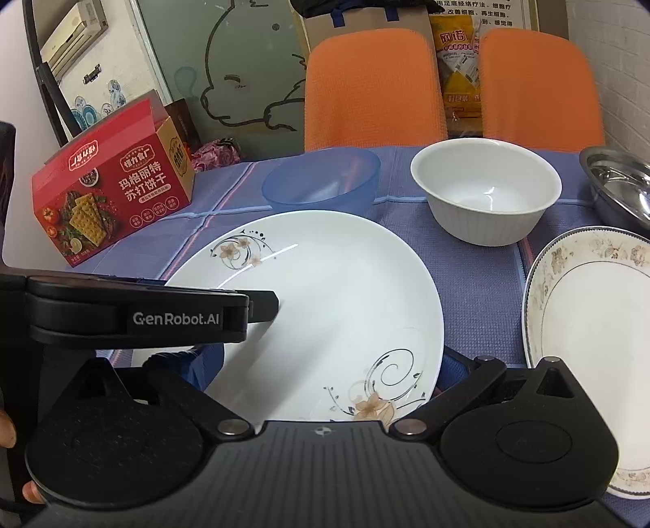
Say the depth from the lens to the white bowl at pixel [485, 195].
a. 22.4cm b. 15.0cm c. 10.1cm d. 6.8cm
a
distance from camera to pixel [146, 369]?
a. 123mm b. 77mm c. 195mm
b
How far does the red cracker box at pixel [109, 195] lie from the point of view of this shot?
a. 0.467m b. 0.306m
b
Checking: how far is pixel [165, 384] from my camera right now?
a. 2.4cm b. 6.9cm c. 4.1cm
b
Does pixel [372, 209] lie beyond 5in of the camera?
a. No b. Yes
b
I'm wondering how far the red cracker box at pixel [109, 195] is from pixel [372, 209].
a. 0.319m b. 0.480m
a
